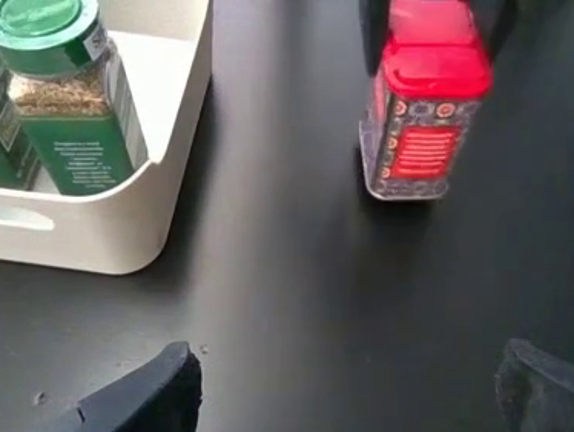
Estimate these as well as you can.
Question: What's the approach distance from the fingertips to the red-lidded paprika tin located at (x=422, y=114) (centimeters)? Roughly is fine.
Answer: 16 centimeters

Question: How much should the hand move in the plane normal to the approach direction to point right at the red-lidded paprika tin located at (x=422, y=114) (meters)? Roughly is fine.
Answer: right 0.05 meters, then up 0.05 meters

